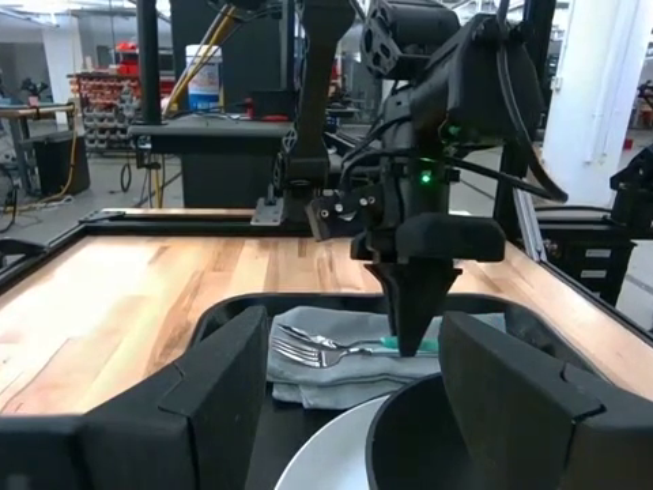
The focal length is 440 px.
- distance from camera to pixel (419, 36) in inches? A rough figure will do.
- Approximately 12 in
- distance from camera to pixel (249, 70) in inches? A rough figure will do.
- Approximately 83 in
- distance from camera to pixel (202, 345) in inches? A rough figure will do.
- Approximately 3 in
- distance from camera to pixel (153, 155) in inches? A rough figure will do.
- Approximately 51 in
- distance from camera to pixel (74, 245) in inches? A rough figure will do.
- Approximately 29 in
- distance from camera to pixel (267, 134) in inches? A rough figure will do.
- Approximately 46 in
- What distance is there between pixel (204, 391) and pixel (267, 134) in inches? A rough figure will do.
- Approximately 46 in
